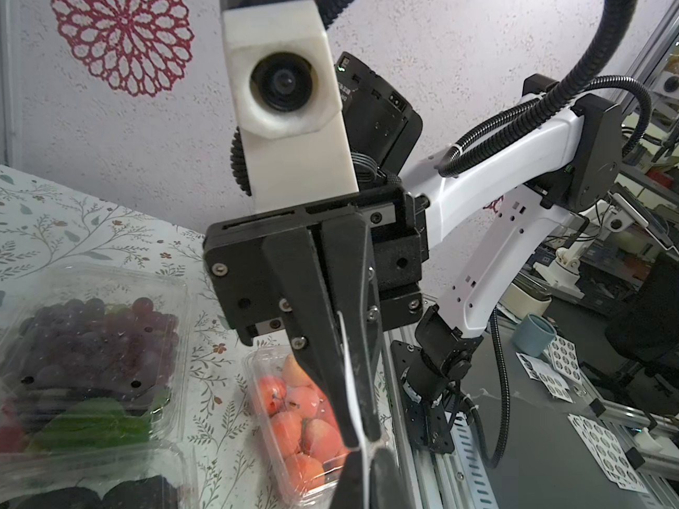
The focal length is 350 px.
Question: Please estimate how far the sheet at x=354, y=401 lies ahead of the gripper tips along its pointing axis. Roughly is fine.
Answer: 0.02 metres

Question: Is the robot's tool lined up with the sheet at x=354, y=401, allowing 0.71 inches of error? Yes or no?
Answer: Yes

